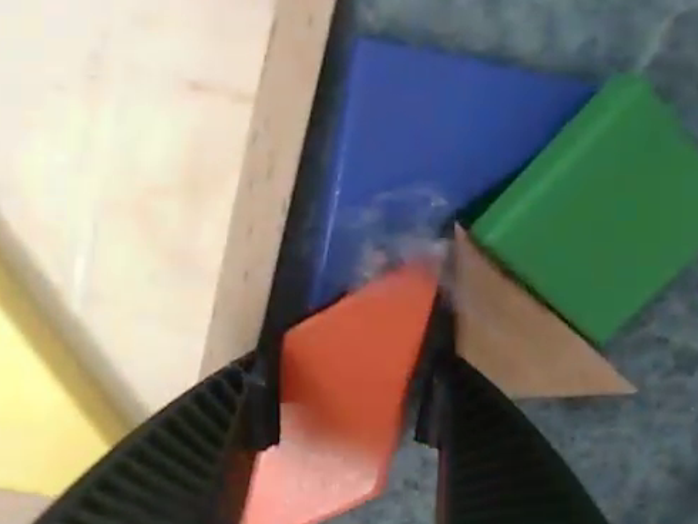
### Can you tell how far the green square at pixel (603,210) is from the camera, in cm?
10.9

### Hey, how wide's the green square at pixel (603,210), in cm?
3.6

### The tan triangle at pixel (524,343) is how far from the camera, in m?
0.119

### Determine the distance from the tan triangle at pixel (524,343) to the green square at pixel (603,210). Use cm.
2.8

